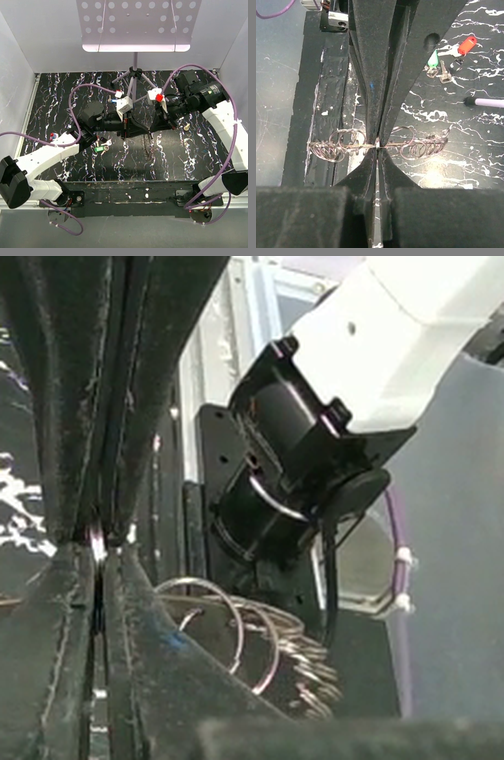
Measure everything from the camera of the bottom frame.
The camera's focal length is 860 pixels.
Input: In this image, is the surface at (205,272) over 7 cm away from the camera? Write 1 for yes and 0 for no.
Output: 1
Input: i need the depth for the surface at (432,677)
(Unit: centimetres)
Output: About 55.3 cm from the camera.
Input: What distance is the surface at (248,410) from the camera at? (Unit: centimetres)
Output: Depth: 46.5 cm.
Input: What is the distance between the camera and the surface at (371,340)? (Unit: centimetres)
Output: It's about 40.9 cm away.
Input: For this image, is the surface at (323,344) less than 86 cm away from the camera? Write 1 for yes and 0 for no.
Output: 1
